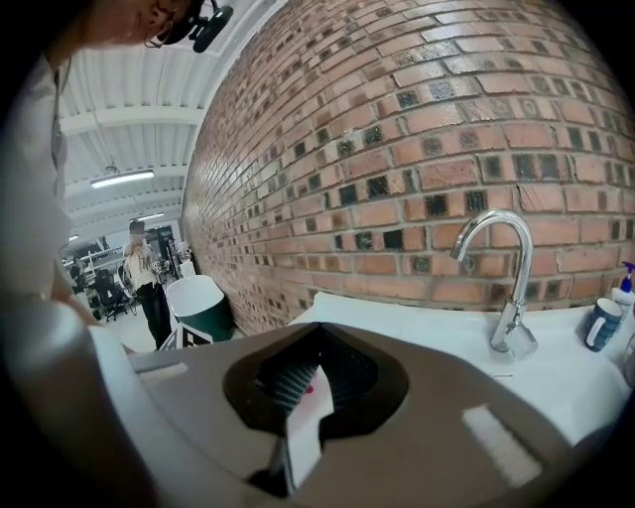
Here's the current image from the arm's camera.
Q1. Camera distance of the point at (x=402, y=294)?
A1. 33.3 cm.

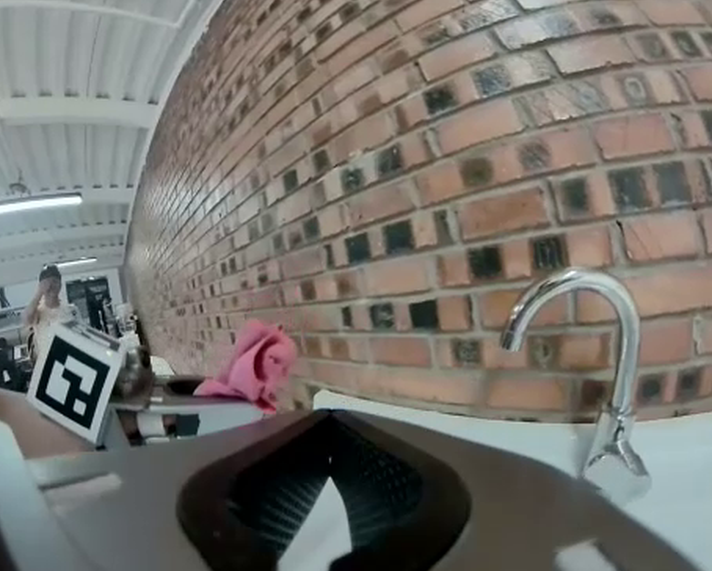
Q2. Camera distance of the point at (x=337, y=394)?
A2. 47.4 cm.

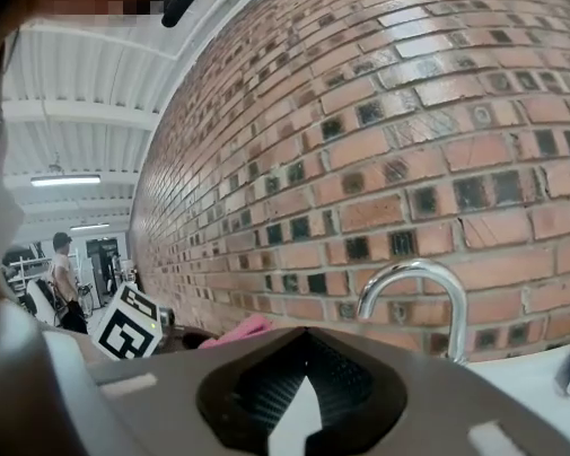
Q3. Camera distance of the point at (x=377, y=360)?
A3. 5.3 cm.

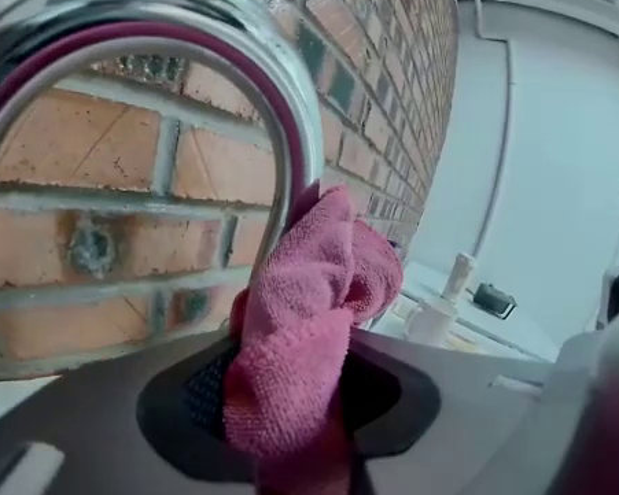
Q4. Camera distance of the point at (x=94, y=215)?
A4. 7.8 cm.

